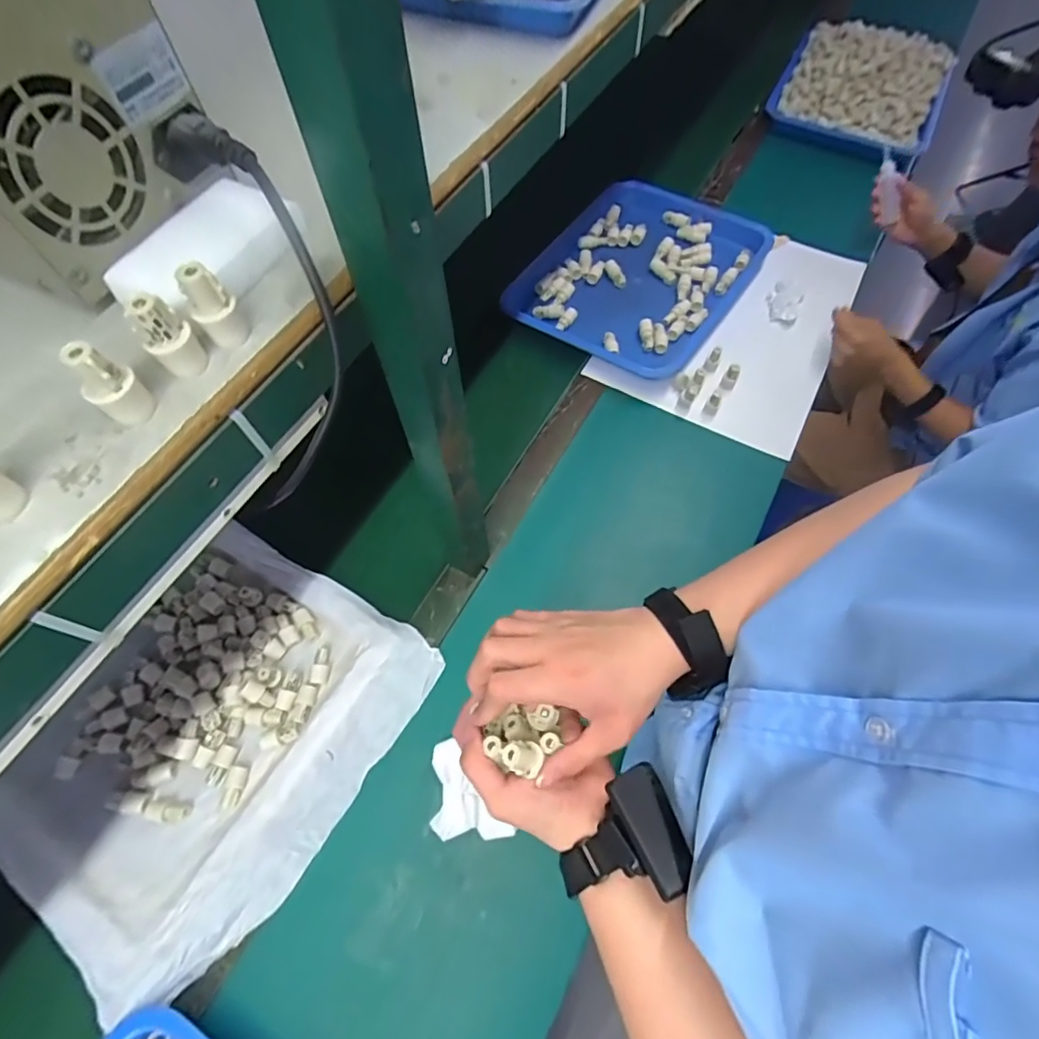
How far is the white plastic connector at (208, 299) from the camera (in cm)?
28.3
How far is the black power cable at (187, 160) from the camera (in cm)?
33.5
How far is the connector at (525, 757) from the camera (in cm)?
36.5
